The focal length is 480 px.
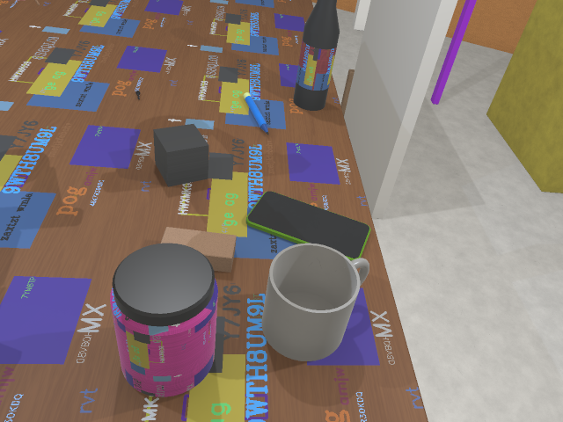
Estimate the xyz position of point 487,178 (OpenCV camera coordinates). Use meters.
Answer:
(0.921, -0.148, 2.087)

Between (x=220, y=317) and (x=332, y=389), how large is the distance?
0.446ft

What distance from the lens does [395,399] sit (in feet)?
1.495

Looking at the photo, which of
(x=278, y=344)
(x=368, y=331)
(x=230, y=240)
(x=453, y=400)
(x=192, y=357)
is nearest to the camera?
(x=192, y=357)

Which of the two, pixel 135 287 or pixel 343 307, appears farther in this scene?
pixel 343 307

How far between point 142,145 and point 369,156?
4.085 feet

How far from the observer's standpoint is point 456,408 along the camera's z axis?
1.231m

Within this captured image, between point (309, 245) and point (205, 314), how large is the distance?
0.144 metres

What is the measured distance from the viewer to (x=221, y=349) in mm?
477

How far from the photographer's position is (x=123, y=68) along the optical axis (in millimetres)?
894

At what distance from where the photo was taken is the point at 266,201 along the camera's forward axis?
0.644 m

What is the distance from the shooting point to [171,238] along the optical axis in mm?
549

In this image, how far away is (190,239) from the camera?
0.551 m

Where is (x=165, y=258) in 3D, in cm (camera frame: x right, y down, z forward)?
(-9.4, 3.9, 40.2)

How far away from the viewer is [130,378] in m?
0.425

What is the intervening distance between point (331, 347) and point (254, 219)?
20.5 cm
